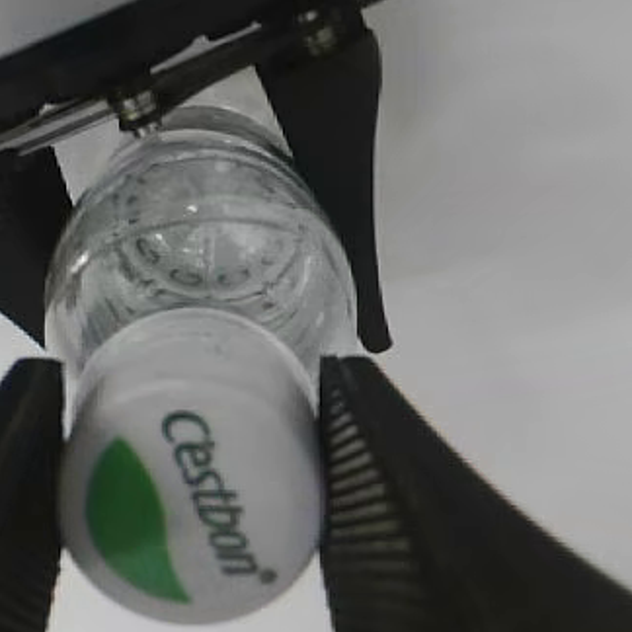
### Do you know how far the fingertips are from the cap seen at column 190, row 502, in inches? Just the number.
0.6

